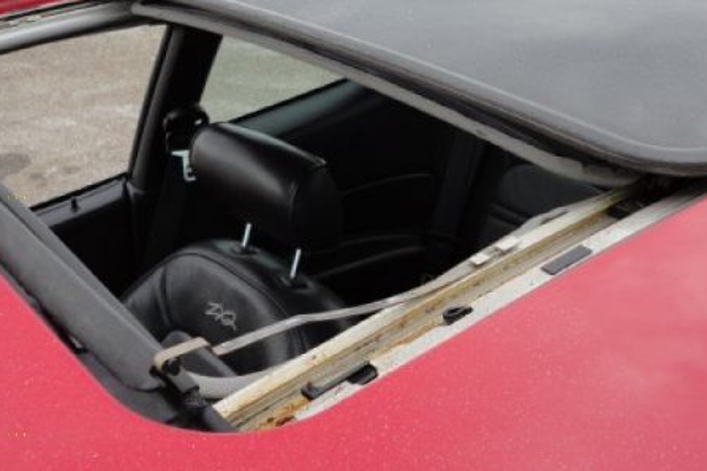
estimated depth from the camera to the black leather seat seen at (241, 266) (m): 1.6
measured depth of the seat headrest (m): 1.4
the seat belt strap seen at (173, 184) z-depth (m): 2.0
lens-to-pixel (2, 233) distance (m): 1.1
